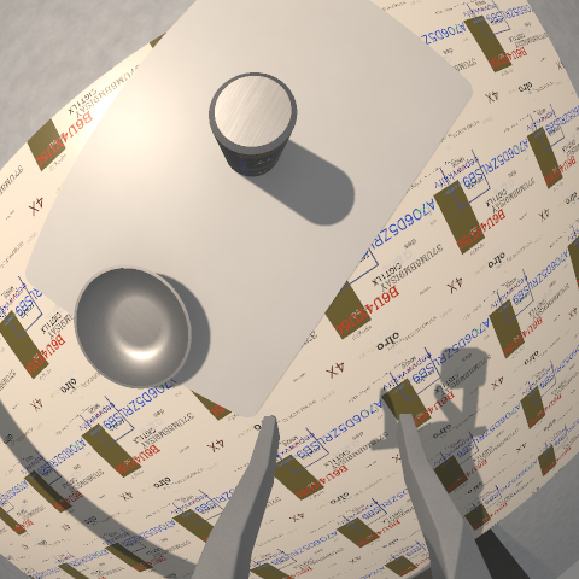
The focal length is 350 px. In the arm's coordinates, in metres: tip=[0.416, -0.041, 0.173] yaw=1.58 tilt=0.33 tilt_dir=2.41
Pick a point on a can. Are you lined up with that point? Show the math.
Can: at (252, 121)
Going straight down, the gripper lands at: (283, 295)
Error right in the image ≈ -0.025 m
Error up in the image ≈ 0.136 m
Image right, in the arm's axes = (cos(yaw), sin(yaw)) = (cos(1.58), sin(1.58)) = (-0.009, 1.000)
Image up, in the arm's axes = (-sin(yaw), cos(yaw)) = (-1.000, -0.009)
Move = error right × image right + error up × image up = -0.025 × (-0.009, 1.000) + 0.136 × (-1.000, -0.009) = (-0.136, -0.026) m
New position = tip + move = (0.416, -0.041) + (-0.136, -0.026) = (0.280, -0.067) m
Length of the move = √((-0.136)² + (-0.026)²) = 0.138 m
Lined up (within 0.02 m)? 0.138 ≥ 0.02, so no
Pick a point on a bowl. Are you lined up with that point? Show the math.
Bowl: at (132, 327)
Going straight down, the gripper lands at: (283, 295)
Error right in the image ≈ -0.158 m
Error up in the image ≈ -0.021 m
Image right, in the arm's axes = (cos(yaw), sin(yaw)) = (cos(1.58), sin(1.58)) = (-0.009, 1.000)
Image up, in the arm's axes = (-sin(yaw), cos(yaw)) = (-1.000, -0.009)
Move = error right × image right + error up × image up = -0.158 × (-0.009, 1.000) + (-0.021) × (-1.000, -0.009) = (0.022, -0.158) m
New position = tip + move = (0.416, -0.041) + (0.022, -0.158) = (0.438, -0.199) m
Length of the move = √(0.022² + (-0.158)²) = 0.160 m
Lined up (within 0.02 m)? 0.160 ≥ 0.02, so no
